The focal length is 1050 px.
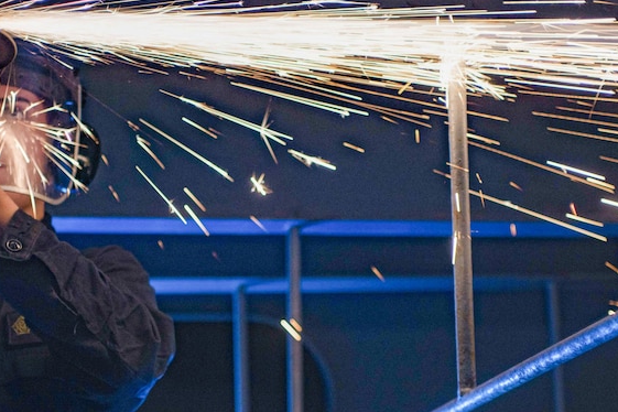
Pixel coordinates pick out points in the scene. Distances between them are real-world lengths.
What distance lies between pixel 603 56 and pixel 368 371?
179cm

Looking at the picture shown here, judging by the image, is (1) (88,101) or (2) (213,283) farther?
(2) (213,283)

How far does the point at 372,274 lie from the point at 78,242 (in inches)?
37.7

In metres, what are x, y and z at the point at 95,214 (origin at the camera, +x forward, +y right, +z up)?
(2.76, -0.57, -0.02)

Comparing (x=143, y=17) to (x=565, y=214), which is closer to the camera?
(x=143, y=17)

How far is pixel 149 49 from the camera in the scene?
273 centimetres

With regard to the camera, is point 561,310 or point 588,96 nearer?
point 588,96

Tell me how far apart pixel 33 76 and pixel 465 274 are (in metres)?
0.95

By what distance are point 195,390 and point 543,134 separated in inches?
67.7

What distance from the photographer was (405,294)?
394 centimetres

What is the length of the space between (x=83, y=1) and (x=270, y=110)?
986mm

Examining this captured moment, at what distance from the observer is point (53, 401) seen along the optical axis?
6.63 ft

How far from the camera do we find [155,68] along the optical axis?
2.80m

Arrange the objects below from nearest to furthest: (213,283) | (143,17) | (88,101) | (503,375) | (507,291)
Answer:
(503,375) → (143,17) → (88,101) → (213,283) → (507,291)

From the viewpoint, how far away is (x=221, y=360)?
4.00m

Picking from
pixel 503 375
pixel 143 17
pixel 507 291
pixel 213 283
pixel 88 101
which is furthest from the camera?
pixel 507 291

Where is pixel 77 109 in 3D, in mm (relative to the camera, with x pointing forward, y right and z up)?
(2229, -495, 207)

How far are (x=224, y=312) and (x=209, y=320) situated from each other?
71mm

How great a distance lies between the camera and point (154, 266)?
3.30 m

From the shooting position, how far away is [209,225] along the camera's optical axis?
292 centimetres

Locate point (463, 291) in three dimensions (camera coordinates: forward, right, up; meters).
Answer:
(1.79, 0.26, -0.14)

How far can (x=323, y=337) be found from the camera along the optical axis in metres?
3.82

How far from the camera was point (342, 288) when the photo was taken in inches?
145
